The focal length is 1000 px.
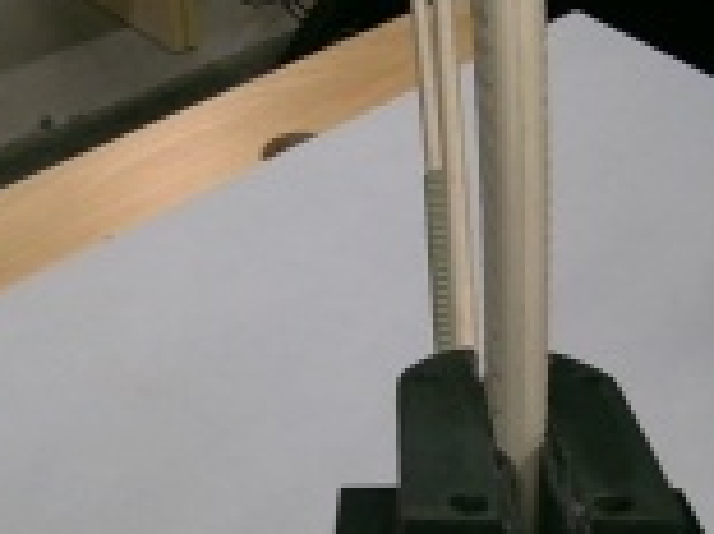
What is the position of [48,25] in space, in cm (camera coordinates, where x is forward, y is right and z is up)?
(189.7, -55.8, 43.4)

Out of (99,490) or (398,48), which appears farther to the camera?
(398,48)

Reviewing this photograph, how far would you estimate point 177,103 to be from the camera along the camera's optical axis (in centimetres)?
172.2

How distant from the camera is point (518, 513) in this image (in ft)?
0.282

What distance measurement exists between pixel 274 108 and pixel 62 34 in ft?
4.425

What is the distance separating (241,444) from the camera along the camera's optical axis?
415 mm

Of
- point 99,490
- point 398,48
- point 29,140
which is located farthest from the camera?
point 29,140

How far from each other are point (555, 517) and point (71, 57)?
1841 millimetres

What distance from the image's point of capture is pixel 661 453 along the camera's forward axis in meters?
0.419

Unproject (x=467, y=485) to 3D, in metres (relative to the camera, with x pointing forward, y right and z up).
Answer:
(0.081, 0.009, -0.018)

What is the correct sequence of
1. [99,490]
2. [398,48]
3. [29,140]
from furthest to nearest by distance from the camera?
1. [29,140]
2. [398,48]
3. [99,490]

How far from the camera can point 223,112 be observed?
640 mm

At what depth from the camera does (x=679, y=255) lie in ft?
1.710

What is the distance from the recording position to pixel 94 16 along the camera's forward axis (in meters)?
1.927

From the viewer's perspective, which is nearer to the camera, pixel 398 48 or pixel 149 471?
pixel 149 471

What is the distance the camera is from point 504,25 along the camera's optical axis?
0.279 ft

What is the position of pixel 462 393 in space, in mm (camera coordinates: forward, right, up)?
(99, 11, -13)

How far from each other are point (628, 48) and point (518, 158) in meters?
0.644

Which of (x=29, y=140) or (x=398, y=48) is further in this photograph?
(x=29, y=140)

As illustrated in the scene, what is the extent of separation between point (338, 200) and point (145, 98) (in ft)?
4.101

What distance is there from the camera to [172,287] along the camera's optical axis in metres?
0.486

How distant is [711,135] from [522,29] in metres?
0.569

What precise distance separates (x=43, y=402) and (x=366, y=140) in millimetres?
250
